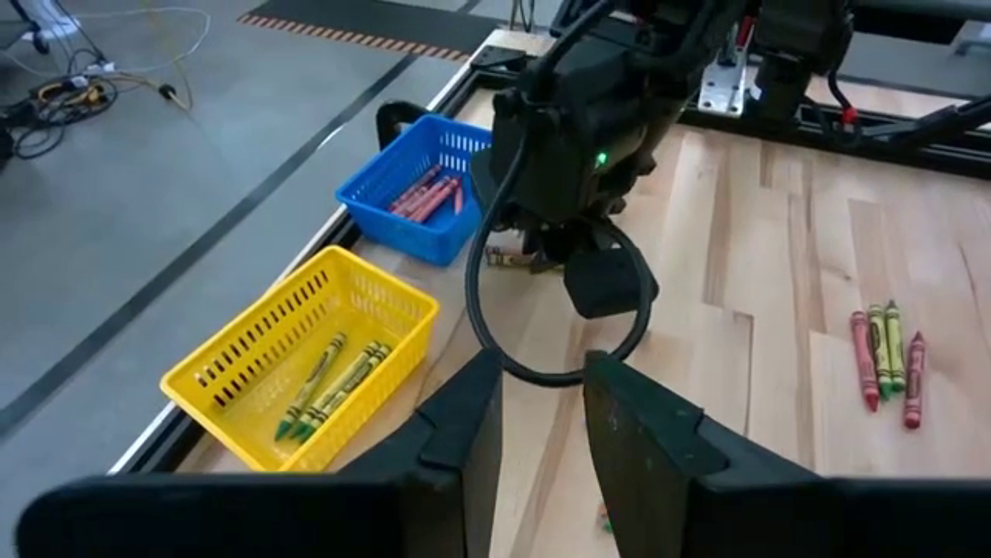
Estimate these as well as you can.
> Suppose the red crayon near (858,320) were carried across to the other side of the gripper. Would the gripper then be to the left of it, as the camera sees it?
No
> In photo terms, if a rope tied to the red crayon is pulled leftwards, does the red crayon move away from the centre or toward the centre?
Toward the centre
